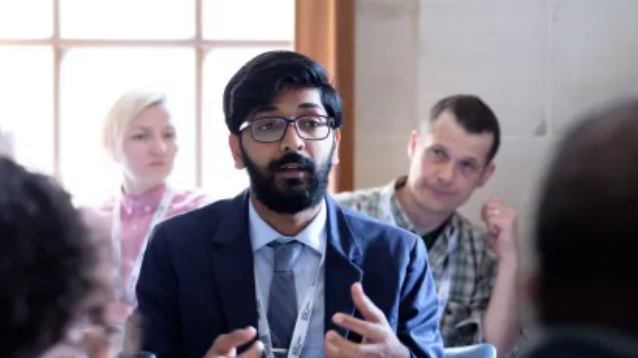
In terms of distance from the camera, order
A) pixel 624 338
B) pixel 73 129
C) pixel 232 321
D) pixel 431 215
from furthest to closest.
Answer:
pixel 73 129 > pixel 431 215 > pixel 232 321 > pixel 624 338

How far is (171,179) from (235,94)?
2.71 m

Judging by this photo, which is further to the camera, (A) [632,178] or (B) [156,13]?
(B) [156,13]

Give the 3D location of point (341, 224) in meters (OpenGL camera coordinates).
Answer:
(0.05, -0.10, -5.39)

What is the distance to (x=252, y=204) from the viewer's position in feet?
17.8

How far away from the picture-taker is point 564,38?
7641 millimetres

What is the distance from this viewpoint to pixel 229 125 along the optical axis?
550 cm

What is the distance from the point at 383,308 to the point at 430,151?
2.10 metres

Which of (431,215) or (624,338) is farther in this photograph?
(431,215)

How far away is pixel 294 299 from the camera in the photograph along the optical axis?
17.0ft

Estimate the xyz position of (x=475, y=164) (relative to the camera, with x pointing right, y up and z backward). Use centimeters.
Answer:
(47, 4, -733)

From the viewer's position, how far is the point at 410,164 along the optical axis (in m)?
7.92

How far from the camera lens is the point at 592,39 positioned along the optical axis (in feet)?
25.0

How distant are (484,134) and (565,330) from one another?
5478 millimetres

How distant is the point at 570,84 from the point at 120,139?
56.4 inches

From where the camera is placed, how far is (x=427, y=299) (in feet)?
17.7

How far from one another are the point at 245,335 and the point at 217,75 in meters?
3.95

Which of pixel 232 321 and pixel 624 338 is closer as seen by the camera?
pixel 624 338

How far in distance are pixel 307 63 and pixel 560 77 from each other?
2.38 m

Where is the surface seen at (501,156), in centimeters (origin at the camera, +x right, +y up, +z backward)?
(58, 7, -777)

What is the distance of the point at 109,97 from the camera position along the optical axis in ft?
28.1

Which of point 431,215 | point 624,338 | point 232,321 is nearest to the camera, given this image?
point 624,338

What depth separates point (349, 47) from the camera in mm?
7865
